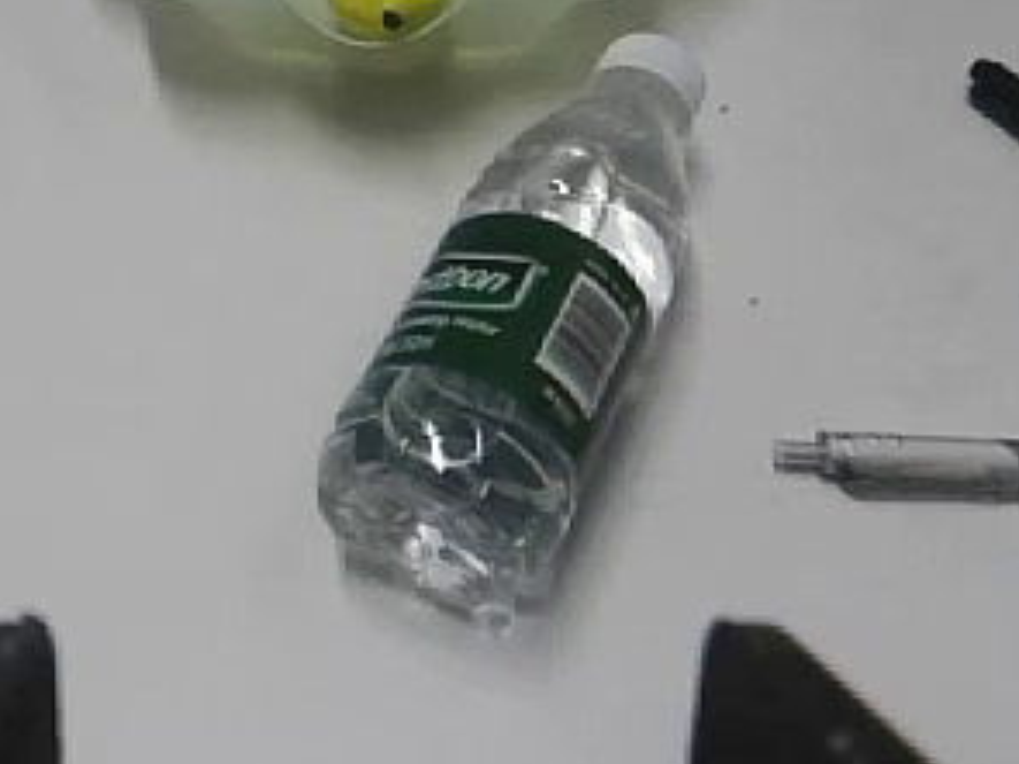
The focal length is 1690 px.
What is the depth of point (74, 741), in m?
0.385
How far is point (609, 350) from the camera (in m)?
0.399
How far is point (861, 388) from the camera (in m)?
0.440
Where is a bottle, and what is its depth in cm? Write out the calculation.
Location: (478, 409)
Edges: (426, 267), (636, 357)
Size in the image = √((636 − 426)² + (357 − 267)²) = 228 px
Actual size ≈ 5.5 cm
Distance from the camera = focal length × actual size ÷ size in the image = 1690 × 5.5 ÷ 228 = 40.8 cm
